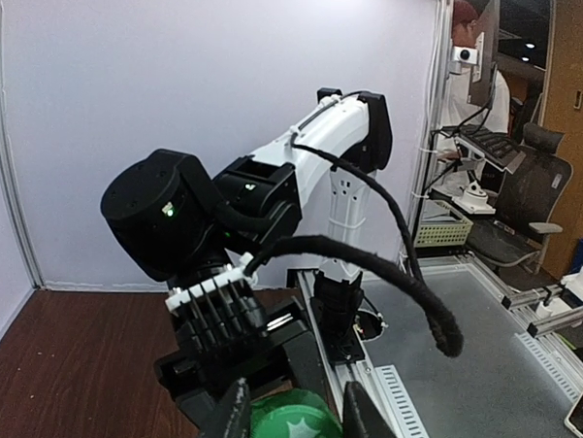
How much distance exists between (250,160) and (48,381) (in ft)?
1.810

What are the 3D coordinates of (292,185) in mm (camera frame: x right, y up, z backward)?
(1, 30, -287)

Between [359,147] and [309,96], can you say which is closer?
[359,147]

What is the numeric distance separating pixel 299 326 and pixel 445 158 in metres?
0.706

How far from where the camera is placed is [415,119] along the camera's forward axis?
0.697m

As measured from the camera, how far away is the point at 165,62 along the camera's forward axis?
57.7 cm

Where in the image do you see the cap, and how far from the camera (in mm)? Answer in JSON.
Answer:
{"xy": [294, 426], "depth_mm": 77}

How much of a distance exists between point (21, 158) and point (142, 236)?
28.10 inches

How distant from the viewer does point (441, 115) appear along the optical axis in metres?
0.683

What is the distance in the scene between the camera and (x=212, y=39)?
0.574 metres

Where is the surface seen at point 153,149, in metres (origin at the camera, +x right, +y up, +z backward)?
(-0.293, 0.150, -0.645)

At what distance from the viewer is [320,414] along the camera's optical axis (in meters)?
0.079

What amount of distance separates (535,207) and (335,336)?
1804mm

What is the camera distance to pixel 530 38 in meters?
2.842

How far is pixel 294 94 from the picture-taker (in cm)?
64.3

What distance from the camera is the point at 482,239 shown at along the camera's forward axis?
1700 millimetres

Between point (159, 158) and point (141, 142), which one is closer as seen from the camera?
point (159, 158)

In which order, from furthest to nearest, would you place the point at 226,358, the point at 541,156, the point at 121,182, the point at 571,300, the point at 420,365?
the point at 541,156, the point at 571,300, the point at 420,365, the point at 121,182, the point at 226,358
